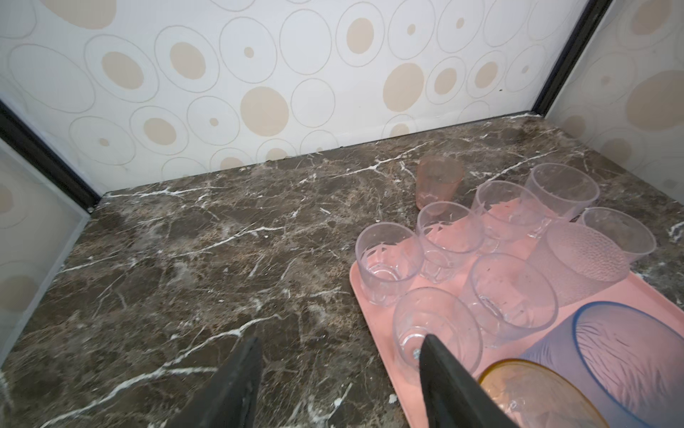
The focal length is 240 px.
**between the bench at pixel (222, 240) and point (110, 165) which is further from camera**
point (110, 165)

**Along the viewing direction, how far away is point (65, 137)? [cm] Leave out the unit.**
48

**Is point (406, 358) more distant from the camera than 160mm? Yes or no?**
Yes.

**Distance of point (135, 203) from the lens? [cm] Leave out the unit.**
51

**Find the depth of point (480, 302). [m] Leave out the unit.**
0.25

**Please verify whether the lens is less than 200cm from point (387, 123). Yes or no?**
Yes.

